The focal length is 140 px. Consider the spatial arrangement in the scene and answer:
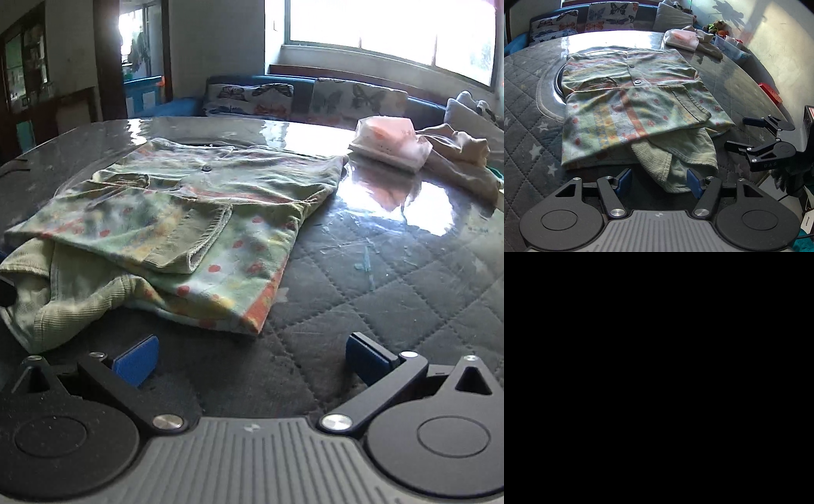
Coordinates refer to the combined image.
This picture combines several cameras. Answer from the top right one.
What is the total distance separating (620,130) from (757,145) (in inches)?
11.17

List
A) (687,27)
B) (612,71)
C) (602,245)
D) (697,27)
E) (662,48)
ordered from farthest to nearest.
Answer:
1. (697,27)
2. (687,27)
3. (662,48)
4. (612,71)
5. (602,245)

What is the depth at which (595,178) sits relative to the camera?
0.156 metres

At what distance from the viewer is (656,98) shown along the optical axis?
23.1cm

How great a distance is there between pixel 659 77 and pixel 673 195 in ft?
0.804

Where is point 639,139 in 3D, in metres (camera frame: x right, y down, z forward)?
(-0.025, 0.004, 0.173)

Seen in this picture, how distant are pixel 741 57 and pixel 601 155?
5.710 feet

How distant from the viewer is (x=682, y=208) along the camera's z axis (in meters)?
0.161

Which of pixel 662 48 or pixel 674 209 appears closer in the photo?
pixel 674 209

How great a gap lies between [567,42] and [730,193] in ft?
1.916

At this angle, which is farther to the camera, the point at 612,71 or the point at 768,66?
the point at 768,66

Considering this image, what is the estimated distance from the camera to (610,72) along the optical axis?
0.926 ft

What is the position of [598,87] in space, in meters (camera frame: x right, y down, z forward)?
(-0.116, -0.092, 0.240)

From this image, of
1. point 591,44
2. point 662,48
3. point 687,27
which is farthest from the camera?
point 687,27

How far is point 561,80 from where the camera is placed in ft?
0.760

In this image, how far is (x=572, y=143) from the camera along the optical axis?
0.513 ft

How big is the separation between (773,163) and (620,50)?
45.5cm

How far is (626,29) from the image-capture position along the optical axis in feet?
4.389

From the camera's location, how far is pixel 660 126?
0.198 m

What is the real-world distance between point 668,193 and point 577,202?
12.6cm

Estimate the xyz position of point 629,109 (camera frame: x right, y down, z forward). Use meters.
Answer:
(-0.046, -0.040, 0.208)

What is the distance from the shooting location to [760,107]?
37.7 cm

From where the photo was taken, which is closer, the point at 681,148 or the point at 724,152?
the point at 681,148
